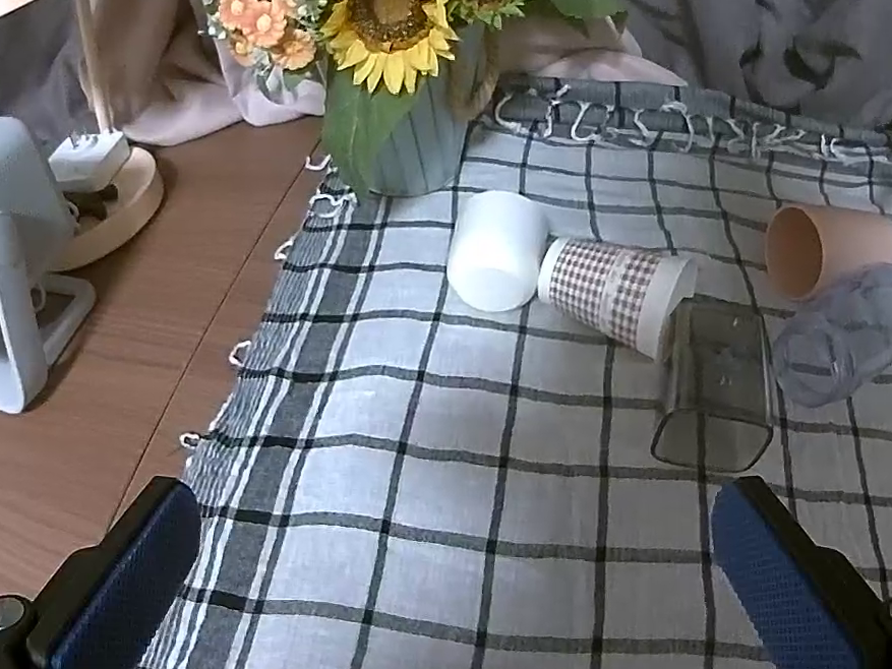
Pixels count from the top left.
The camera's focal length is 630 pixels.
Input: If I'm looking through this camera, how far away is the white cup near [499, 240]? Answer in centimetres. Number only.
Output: 40.8
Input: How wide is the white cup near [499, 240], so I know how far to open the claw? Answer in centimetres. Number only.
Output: 6.0
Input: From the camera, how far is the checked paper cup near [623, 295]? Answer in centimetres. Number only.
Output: 37.5
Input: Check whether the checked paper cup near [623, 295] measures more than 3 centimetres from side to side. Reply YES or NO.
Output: YES
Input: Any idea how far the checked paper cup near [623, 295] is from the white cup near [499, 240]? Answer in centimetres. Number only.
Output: 8.9
